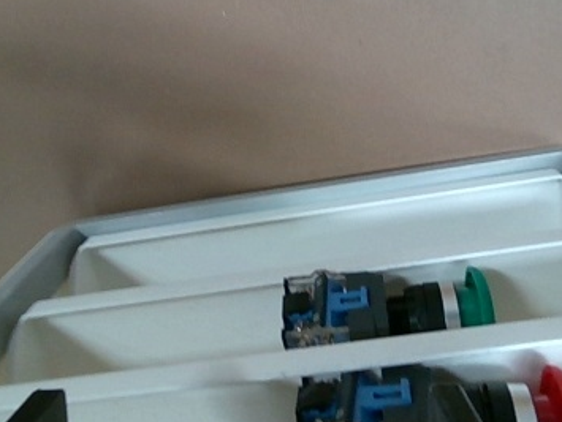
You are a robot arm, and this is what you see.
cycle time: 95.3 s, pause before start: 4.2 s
[request] depth from camera for the spot at pixel column 358, row 82
[reply] It's about 304 mm away.
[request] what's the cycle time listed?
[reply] the cycle time is 95.3 s.
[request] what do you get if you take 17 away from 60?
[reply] 60 minus 17 is 43.
[request] Which is closer to the camera if you compare the spot at pixel column 406, row 90 and the spot at pixel column 21, row 198?
[reply] The closer one is the spot at pixel column 406, row 90.
[request] Depth-wise, which is further back, the green button at column 467, row 302 or the spot at pixel column 344, row 413?
[reply] I think the green button at column 467, row 302.
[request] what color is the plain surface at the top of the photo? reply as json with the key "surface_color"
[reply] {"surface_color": "brown"}
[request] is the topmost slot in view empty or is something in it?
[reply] it looks empty
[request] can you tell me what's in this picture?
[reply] a pale divided tray on a brown surface, holding a push button switch with a green cap and part of another one with a red cap.
